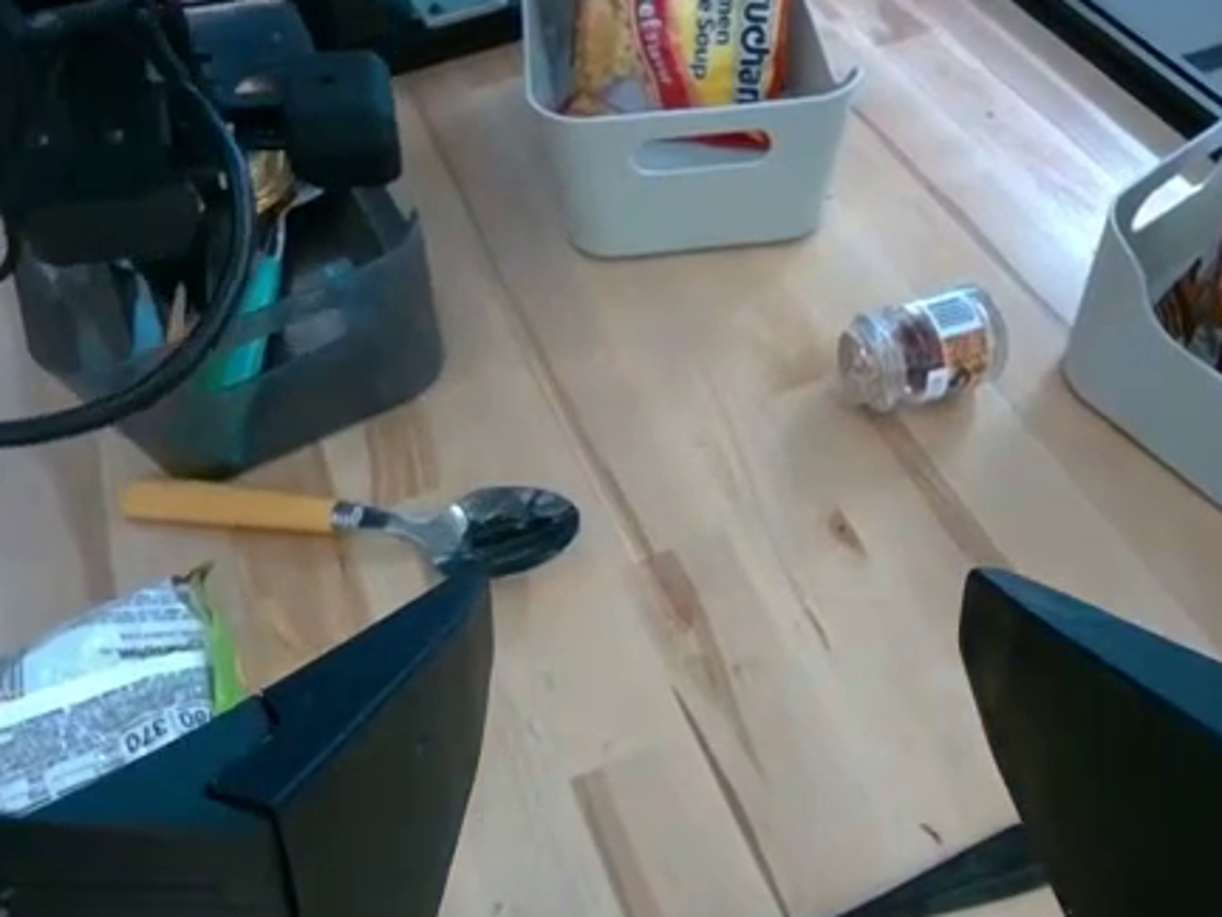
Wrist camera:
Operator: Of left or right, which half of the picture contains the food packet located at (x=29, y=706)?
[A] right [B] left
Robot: B
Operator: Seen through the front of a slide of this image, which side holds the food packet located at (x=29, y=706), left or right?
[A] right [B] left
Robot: B
